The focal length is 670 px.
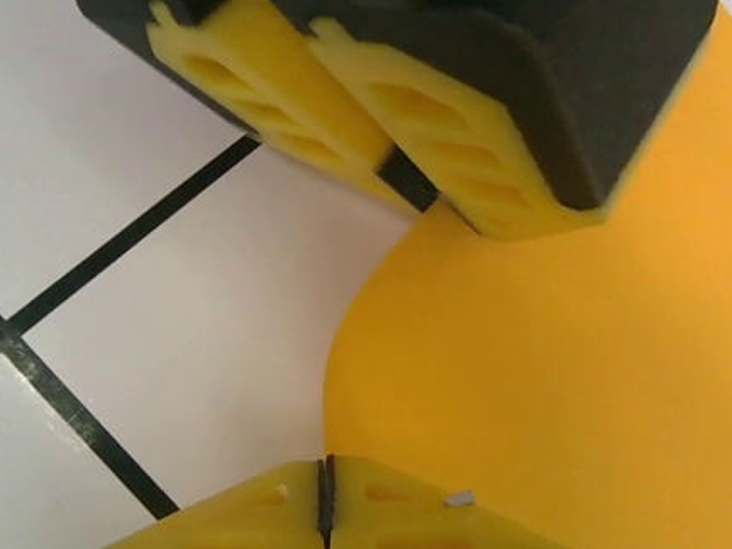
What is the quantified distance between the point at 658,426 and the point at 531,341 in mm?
33

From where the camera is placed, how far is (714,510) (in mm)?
145

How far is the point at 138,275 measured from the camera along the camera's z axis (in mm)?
126

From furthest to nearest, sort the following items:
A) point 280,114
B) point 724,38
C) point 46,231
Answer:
point 724,38, point 46,231, point 280,114

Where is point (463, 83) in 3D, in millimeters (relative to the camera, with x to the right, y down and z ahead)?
(9, -17, 61)

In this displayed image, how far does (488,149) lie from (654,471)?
0.093m

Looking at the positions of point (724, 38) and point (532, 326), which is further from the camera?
point (724, 38)

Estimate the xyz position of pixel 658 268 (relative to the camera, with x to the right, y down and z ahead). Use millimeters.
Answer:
(64, -1, 153)

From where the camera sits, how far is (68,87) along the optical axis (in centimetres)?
13.2

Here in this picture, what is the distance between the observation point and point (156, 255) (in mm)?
128

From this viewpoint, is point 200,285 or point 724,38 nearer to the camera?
point 200,285

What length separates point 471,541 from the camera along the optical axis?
7.1 cm

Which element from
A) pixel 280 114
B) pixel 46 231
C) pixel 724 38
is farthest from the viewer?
pixel 724 38

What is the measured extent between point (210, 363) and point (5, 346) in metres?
0.037

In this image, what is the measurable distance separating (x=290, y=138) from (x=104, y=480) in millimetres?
67

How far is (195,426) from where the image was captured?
122 millimetres

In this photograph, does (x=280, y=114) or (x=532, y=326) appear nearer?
(x=280, y=114)

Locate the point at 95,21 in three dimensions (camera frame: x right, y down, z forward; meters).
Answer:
(-0.038, -0.036, 0.090)

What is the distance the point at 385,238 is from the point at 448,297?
2.1 cm

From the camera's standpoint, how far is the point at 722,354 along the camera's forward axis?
0.154 m

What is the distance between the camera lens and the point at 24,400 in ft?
0.371

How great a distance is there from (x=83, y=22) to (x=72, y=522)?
100mm

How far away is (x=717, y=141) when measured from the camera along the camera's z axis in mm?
172
